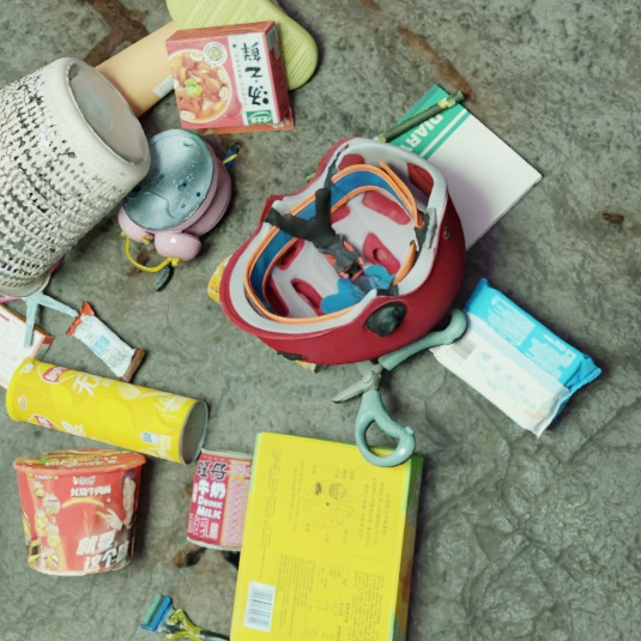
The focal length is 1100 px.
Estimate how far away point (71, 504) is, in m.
1.087
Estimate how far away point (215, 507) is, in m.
1.084
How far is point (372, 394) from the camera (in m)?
1.037
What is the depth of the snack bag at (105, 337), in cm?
122.3
